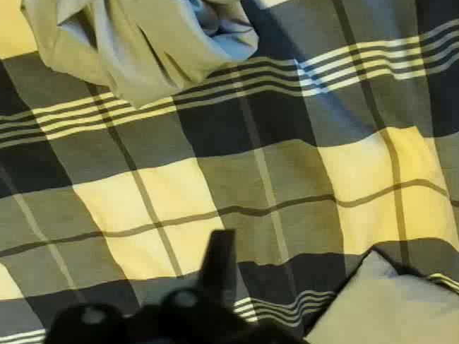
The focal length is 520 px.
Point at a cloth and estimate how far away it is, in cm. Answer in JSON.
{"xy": [134, 12], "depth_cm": 42.8}
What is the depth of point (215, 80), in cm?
53.9
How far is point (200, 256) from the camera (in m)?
0.66
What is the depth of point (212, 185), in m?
0.60
